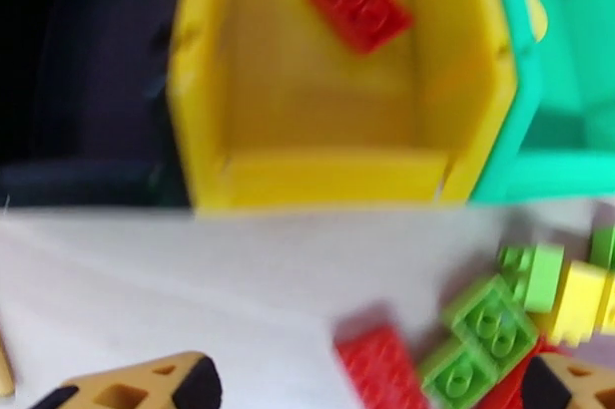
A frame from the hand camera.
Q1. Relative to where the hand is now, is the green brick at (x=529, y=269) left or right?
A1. Horizontally, the green brick at (x=529, y=269) is offset from the gripper to the right.

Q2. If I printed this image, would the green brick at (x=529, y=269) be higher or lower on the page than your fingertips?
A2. The green brick at (x=529, y=269) is higher in the image.

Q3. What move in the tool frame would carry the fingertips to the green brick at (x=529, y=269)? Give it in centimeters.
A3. Measured from the fingertips in gripper coordinates, the green brick at (x=529, y=269) lies 8.0cm to the right, 5.1cm down and 9.6cm forward.

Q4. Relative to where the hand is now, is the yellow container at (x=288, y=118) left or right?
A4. Horizontally, the yellow container at (x=288, y=118) is offset from the gripper to the left.

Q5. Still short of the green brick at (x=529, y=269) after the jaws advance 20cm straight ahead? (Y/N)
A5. N

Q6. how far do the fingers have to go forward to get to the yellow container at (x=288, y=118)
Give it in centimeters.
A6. The gripper's remaining advance to be level with the yellow container at (x=288, y=118) is 13.7cm.

